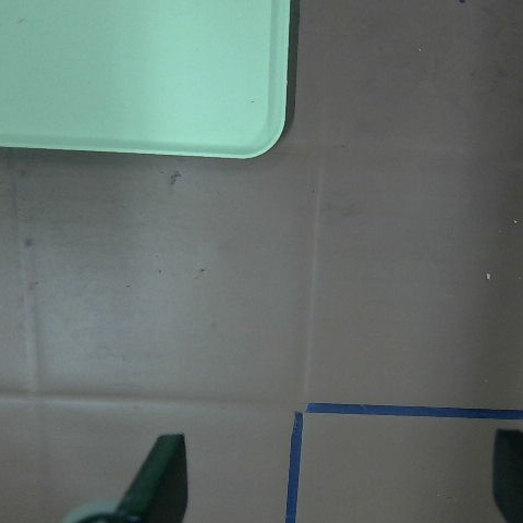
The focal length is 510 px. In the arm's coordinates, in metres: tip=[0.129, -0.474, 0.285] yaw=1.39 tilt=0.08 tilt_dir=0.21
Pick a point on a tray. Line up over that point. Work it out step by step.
Tray: at (113, 77)
Spot straight below the gripper: (306, 272)
Offset right in the picture ~ -0.149 m
Offset up in the picture ~ 0.163 m
Picture right, in the arm's axes = (cos(yaw), sin(yaw)) = (cos(1.39), sin(1.39)) = (0.180, 0.984)
Picture up, in the arm's axes = (-sin(yaw), cos(yaw)) = (-0.984, 0.180)
Move = offset right * picture right + offset up * picture up = -0.149 * (0.180, 0.984) + 0.163 * (-0.984, 0.180) = (-0.187, -0.117) m
Target = tip + move = (0.129, -0.474) + (-0.187, -0.117) = (-0.058, -0.591) m
Length of the move = sqrt((-0.187)**2 + (-0.117)**2) = 0.221 m
Lined up already (within 0.02 m)? 0.221 >= 0.02, so no
